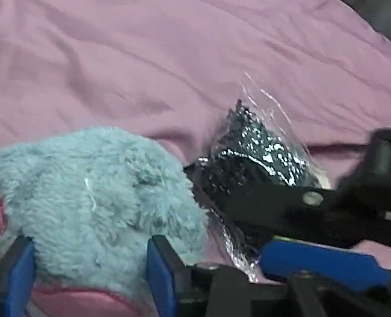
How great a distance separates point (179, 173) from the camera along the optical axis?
17.3 centimetres

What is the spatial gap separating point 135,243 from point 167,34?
0.743ft

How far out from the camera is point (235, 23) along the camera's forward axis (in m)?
0.383

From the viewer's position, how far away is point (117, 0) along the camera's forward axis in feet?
1.113

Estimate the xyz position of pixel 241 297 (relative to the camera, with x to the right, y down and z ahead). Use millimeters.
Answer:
(10, 28, 89)

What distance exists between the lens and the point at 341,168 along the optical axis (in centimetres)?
33.3

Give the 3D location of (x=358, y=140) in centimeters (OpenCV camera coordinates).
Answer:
(13.3, -1.3, 34.6)

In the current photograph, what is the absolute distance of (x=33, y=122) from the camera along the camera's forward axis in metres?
0.243

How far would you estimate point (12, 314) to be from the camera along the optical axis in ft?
0.296

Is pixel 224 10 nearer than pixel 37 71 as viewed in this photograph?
No

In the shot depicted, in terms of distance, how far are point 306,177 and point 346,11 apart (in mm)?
350

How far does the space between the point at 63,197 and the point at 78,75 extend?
144mm

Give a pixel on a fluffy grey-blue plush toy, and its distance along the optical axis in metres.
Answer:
(94, 202), 0.143 metres

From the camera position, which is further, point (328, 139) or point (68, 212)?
point (328, 139)

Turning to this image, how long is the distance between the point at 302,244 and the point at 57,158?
91 millimetres

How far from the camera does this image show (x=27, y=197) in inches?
5.47

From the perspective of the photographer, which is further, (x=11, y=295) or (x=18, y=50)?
(x=18, y=50)

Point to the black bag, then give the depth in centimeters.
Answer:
(256, 153), 23.7 centimeters

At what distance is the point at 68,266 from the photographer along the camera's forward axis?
12.9 centimetres
